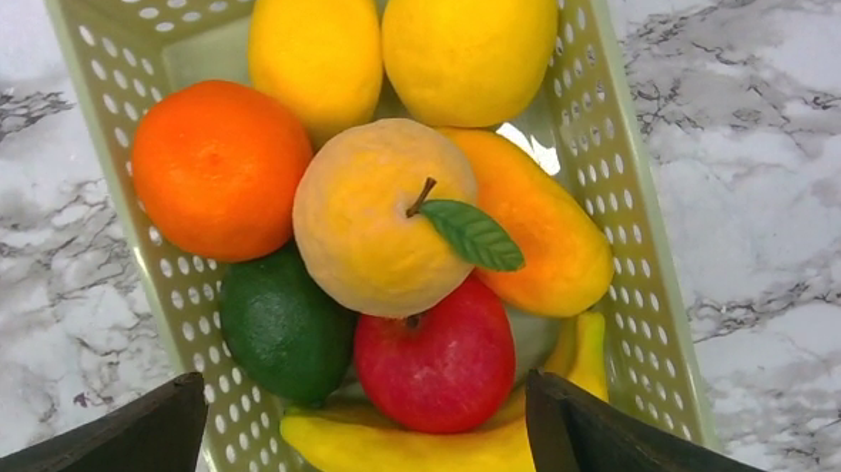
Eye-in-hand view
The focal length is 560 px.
(1) If x were measured rightward from the left edge, which of the pale green basket located at [146, 32] and the image centre would have the higher x, the object or the centre?
Solution: the centre
(2) If you covered the left half of this photo with your hand, would most of the orange located at [221, 156] still be visible?
Solution: no
(3) If the camera turned away from the pale green basket located at [146, 32] by mistake, from which edge of the view would the pale green basket located at [146, 32] leave, right or left?
Solution: left
